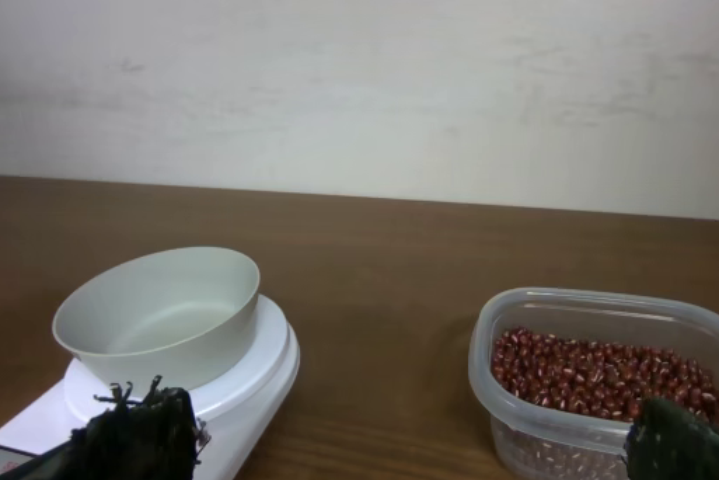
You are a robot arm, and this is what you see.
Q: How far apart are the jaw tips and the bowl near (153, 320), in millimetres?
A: The Euclidean distance from the gripper fingertips to the bowl near (153, 320) is 310 millimetres.
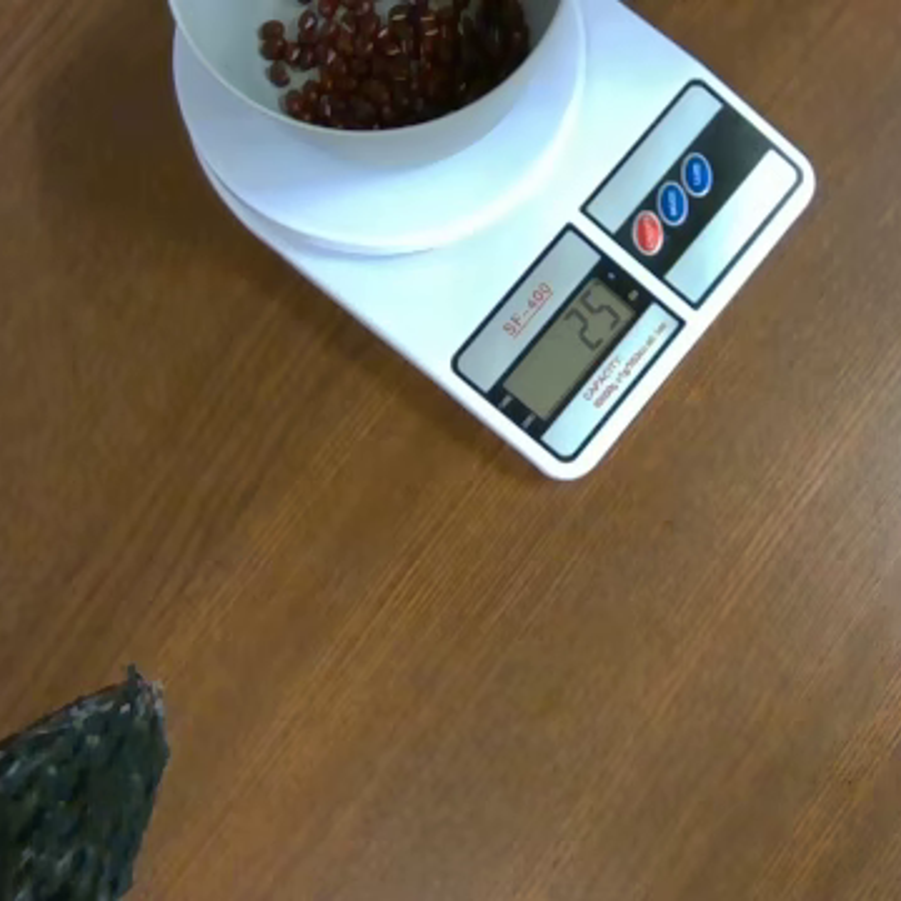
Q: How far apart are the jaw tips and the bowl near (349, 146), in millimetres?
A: The Euclidean distance from the gripper fingertips to the bowl near (349, 146) is 202 millimetres.
